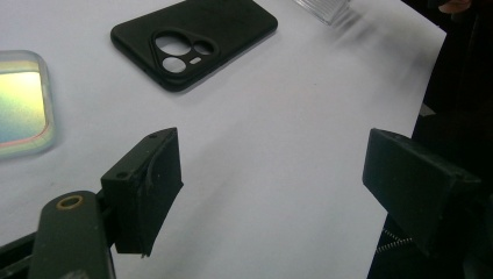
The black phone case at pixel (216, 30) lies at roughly 24 cm from the camera.
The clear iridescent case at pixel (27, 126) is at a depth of 15 cm.
